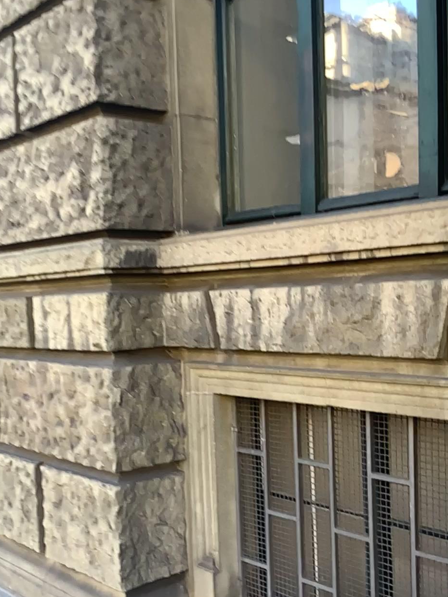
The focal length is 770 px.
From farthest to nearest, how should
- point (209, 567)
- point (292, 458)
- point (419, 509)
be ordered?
1. point (209, 567)
2. point (292, 458)
3. point (419, 509)

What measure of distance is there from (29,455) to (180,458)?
82cm

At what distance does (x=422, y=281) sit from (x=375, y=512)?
3.03ft

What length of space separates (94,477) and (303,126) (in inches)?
67.3

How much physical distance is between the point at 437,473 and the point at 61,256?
1835mm

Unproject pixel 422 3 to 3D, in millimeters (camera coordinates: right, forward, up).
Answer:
(672, 2715, 997)

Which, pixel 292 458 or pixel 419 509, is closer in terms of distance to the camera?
pixel 419 509

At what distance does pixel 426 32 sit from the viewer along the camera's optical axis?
2.71 m

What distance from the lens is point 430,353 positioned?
2.39 meters

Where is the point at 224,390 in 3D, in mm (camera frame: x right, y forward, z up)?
(1, 3080, -370)

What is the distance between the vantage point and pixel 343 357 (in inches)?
104

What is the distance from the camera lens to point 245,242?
9.61 ft

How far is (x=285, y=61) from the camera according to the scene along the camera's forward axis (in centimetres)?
384

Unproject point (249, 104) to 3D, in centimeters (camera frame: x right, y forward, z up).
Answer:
(12, 387, 95)

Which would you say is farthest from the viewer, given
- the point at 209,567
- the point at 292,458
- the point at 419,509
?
the point at 209,567

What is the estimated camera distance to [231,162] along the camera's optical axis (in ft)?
12.6

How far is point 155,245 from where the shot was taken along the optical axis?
3248 mm

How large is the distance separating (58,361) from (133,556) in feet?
3.07

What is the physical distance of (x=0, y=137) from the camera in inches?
147

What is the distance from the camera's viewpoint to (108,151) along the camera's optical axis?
3.22 meters

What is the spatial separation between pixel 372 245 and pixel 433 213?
0.35 metres

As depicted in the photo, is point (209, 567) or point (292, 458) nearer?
point (292, 458)
